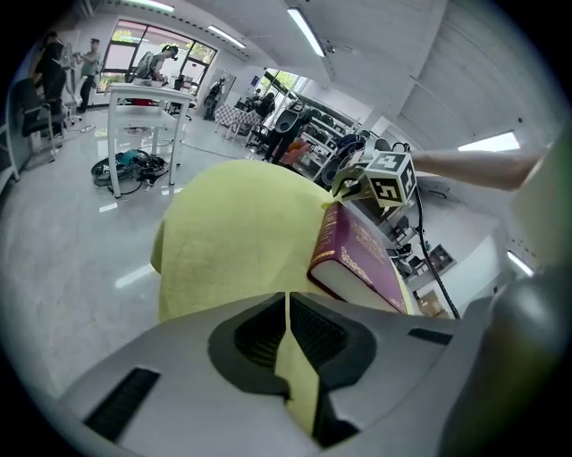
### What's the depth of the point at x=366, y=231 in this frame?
About 0.278m

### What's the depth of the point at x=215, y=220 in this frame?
About 0.143m

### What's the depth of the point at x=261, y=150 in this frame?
About 3.208m

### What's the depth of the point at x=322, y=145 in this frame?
About 2.834m

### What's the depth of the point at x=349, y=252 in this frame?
About 0.165m

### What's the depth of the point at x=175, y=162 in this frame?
About 0.908m

